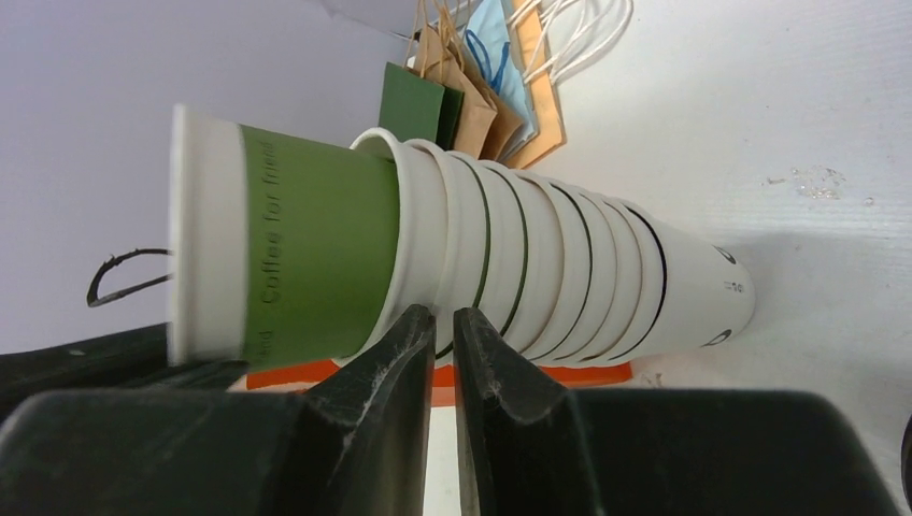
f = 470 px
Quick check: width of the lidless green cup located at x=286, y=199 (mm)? About 58 mm.
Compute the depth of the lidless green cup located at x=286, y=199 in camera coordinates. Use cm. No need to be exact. The lidless green cup located at x=286, y=199 sits about 12 cm away.
